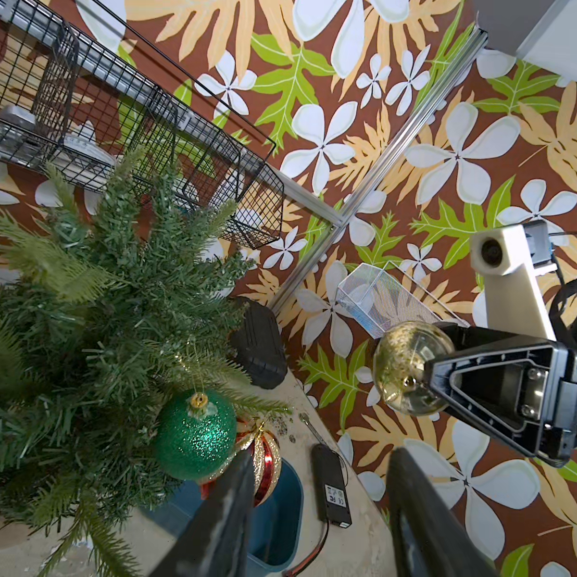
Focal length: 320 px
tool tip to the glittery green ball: 0.15 meters
